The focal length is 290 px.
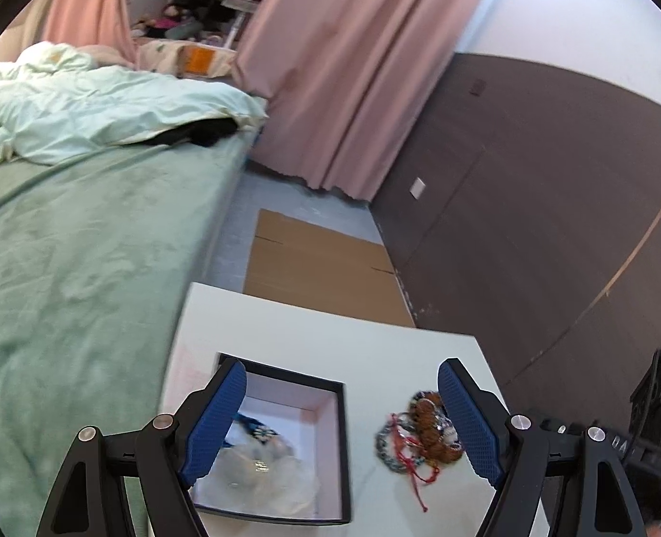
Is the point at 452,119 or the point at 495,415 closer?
the point at 495,415

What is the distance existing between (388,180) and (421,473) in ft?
5.44

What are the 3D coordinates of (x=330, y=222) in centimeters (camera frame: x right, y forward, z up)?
(0.0, 152.0, 23.8)

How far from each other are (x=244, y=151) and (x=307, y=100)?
72.6 centimetres

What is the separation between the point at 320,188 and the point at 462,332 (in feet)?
4.16

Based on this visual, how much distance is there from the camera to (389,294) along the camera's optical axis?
1233 mm

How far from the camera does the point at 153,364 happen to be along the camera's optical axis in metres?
0.22

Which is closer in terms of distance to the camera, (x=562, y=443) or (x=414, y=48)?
(x=562, y=443)

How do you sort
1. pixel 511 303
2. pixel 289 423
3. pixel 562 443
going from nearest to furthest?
pixel 562 443 → pixel 289 423 → pixel 511 303

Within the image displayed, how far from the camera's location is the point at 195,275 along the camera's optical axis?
37.3 cm

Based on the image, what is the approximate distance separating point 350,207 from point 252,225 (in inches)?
28.68

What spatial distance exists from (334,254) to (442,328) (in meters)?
0.57

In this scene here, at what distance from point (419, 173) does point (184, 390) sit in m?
1.43

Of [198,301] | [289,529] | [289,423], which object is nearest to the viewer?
[289,529]

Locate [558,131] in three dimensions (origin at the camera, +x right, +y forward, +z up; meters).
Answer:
(0.719, 0.648, 0.450)

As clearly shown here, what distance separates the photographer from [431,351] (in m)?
0.38

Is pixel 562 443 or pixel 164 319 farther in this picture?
pixel 164 319

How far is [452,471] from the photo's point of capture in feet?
0.79

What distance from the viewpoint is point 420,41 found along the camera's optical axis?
1.14 metres

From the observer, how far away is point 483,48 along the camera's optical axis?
1.07m

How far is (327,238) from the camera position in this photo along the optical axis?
1.39 metres

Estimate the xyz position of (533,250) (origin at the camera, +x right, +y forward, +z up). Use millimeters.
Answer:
(587, 702, 59)

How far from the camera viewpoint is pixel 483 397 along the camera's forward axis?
0.265 feet
